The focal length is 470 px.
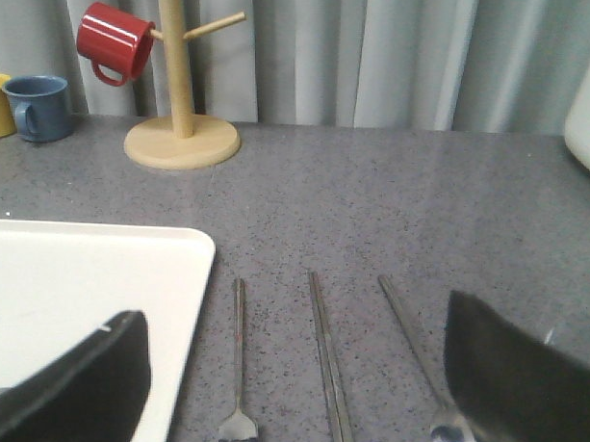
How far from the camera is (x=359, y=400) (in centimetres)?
32.8

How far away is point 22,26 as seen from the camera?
0.64 m

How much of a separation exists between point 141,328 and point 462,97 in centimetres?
68.3

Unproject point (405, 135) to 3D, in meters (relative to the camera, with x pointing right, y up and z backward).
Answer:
(0.160, 0.124, -0.687)

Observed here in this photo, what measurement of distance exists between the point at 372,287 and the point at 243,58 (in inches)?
15.41

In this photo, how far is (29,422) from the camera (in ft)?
0.23

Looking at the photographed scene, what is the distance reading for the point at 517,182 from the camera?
58.3 cm

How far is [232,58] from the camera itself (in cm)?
65.2

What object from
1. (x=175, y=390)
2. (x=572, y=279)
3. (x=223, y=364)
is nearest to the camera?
(x=175, y=390)

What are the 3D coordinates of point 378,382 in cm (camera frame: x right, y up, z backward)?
(5.9, -11.4, -34.0)

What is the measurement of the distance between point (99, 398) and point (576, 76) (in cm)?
74.5

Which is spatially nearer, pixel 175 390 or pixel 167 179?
pixel 175 390

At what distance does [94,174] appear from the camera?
22.09 inches

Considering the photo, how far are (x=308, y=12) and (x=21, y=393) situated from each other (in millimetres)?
625

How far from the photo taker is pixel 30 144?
2.010 ft

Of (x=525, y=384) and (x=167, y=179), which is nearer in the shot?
(x=525, y=384)

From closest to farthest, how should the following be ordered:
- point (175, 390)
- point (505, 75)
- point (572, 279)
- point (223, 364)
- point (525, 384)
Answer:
1. point (525, 384)
2. point (175, 390)
3. point (223, 364)
4. point (572, 279)
5. point (505, 75)

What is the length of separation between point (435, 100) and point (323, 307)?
42.9cm

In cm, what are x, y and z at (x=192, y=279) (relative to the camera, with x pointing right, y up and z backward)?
(-8.9, -5.1, -41.5)

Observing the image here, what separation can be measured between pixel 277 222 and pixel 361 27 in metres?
0.32

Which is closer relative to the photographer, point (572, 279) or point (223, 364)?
point (223, 364)

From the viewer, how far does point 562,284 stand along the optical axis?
43.3cm

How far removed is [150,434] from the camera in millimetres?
301
